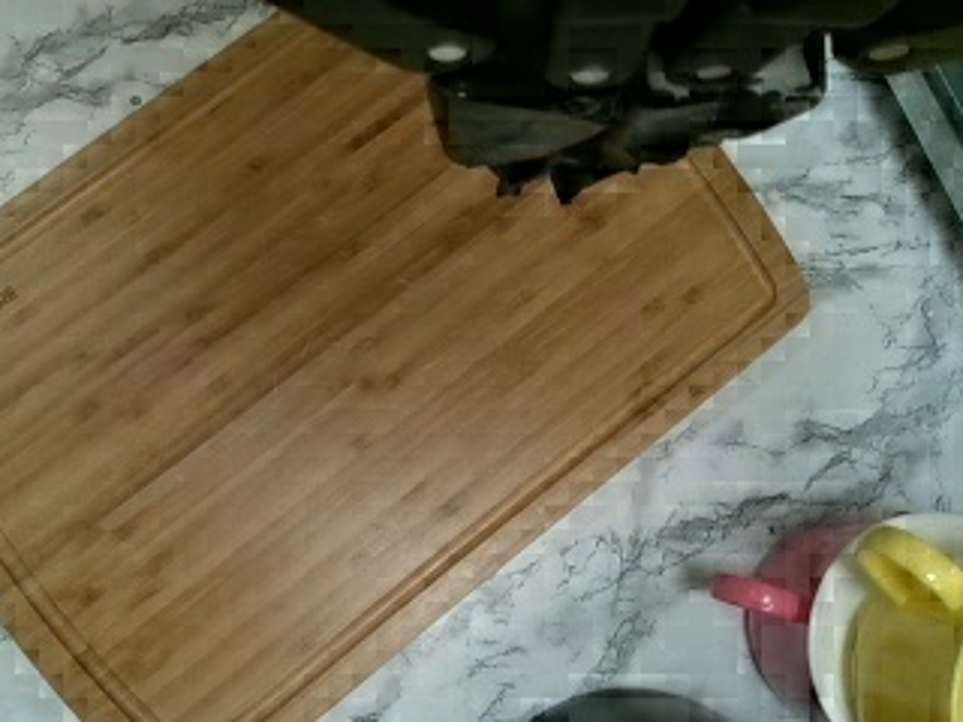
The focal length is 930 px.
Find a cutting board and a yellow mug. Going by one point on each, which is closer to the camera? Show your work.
Cutting board: pixel (329, 392), depth ≈ 45.8 cm
Yellow mug: pixel (916, 633), depth ≈ 32.9 cm
Depths: 32.9 < 45.8
Answer: yellow mug
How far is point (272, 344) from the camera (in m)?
0.462
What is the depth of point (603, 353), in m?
0.463
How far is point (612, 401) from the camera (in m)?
0.460
